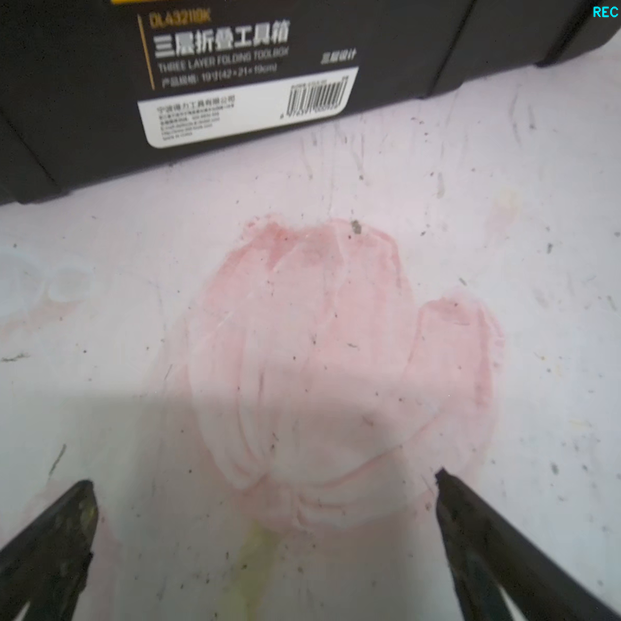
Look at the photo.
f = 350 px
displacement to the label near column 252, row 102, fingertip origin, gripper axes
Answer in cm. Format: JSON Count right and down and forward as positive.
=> {"right_cm": -0.6, "down_cm": -9.2, "forward_cm": 8.5}
